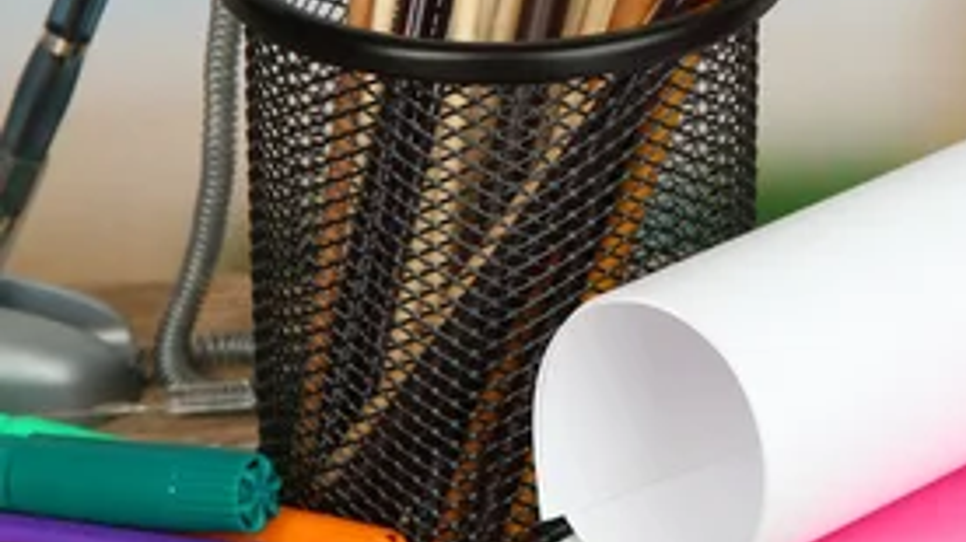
camera depth of the rolled white paper (cm):
71.4
3D distance between the rolled white paper seen at (873,340) and the metal mesh pencil holder seen at (453,215) (cm):
7.8
gripper opening for the metal mesh pencil holder (cm):
7.9
